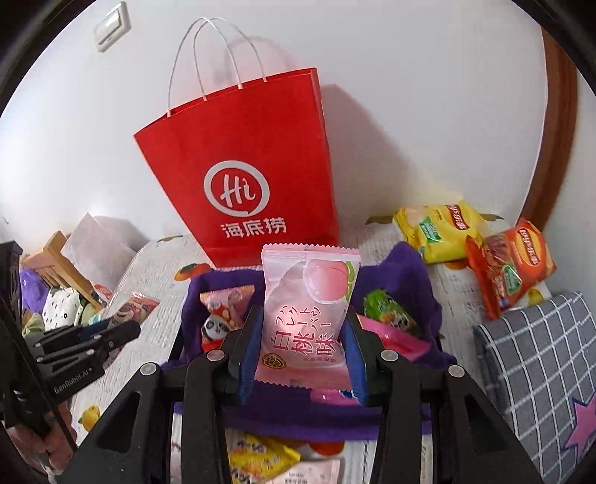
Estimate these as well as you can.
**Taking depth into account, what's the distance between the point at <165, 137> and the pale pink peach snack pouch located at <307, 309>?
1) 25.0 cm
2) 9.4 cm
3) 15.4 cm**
1)

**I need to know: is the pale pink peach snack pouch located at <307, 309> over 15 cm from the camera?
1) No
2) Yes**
1)

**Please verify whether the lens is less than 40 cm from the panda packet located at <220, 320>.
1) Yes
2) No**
1)

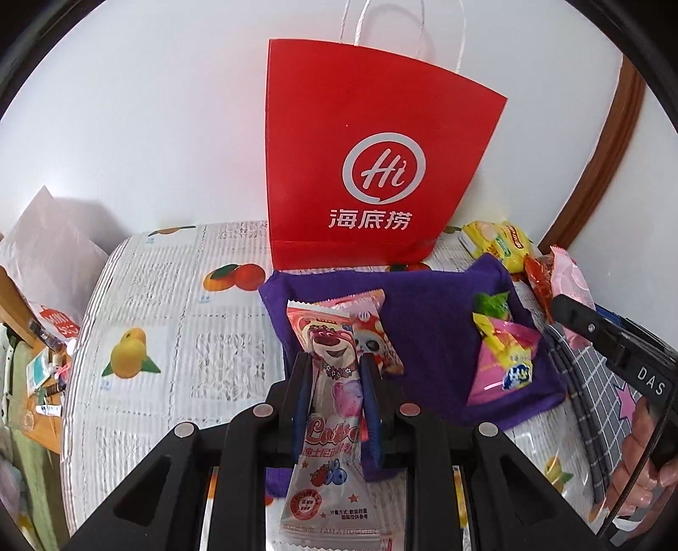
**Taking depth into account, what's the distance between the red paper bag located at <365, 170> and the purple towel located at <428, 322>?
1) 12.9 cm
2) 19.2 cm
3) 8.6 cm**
2)

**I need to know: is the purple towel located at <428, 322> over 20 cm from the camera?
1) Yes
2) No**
1)

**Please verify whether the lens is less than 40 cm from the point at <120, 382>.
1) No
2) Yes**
2)

